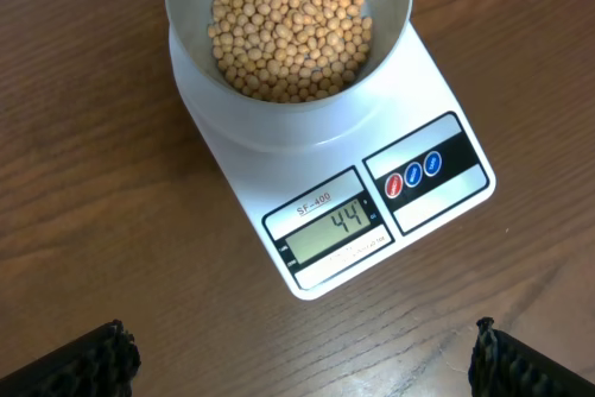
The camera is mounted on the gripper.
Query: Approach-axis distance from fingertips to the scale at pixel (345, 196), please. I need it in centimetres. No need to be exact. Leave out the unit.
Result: 15
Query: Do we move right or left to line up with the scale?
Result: right
